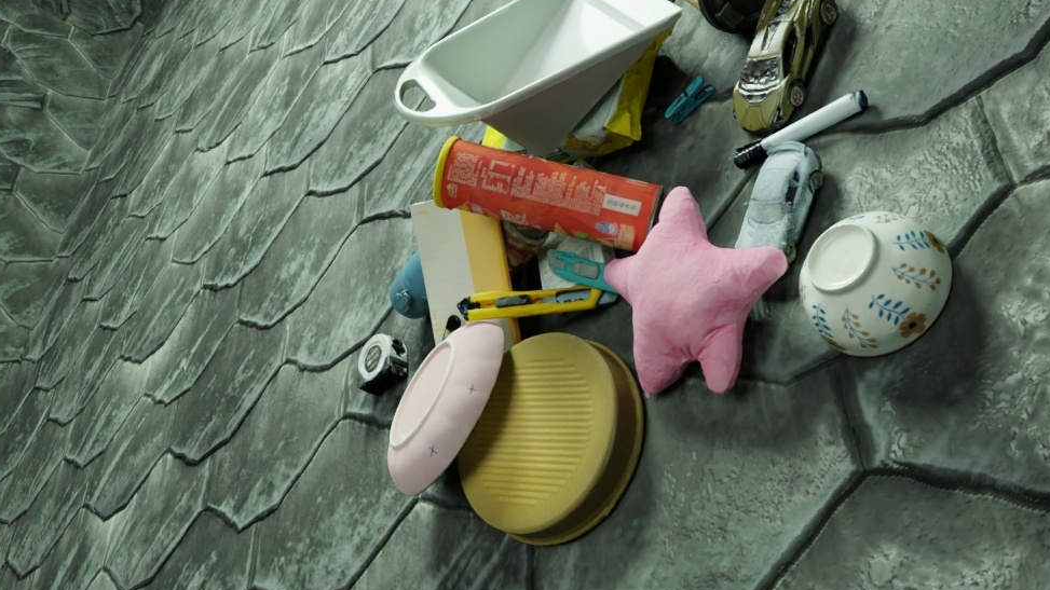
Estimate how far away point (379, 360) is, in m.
1.200
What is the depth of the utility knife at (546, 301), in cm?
98.7
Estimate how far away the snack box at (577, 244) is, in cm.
104.8
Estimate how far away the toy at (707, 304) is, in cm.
85.6
